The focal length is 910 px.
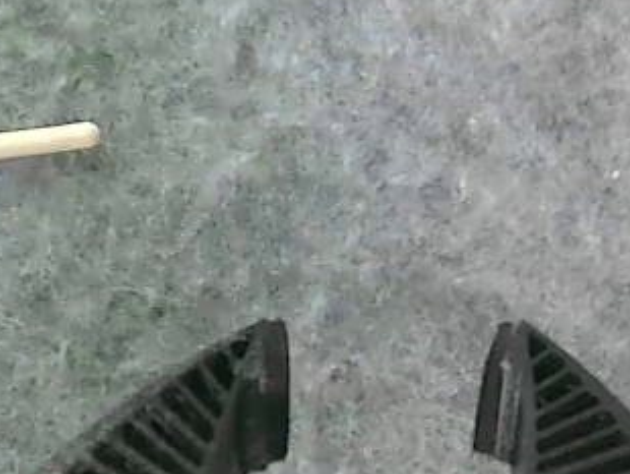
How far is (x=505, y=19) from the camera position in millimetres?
190

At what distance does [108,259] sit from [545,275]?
90 mm

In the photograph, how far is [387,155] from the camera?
0.189m

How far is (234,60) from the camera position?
7.81 inches

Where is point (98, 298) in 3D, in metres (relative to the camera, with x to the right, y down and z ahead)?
(-0.045, 0.013, 0.194)

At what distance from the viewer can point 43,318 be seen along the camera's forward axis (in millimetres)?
195

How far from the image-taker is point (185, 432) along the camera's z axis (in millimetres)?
108

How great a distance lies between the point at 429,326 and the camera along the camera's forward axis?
18.2 cm

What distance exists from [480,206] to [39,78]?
101 millimetres

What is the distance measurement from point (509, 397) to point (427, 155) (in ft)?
0.261

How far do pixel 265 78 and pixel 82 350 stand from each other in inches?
2.69

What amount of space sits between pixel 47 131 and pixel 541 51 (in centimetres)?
10.7

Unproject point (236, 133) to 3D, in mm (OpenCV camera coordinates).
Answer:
(-17, -22, 196)

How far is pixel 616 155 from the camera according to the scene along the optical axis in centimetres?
18.2

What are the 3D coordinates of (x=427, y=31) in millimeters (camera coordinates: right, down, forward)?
(24, -44, 193)

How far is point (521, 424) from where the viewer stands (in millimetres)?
111

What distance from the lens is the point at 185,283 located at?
0.628 ft

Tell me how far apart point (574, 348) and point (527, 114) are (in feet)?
0.158
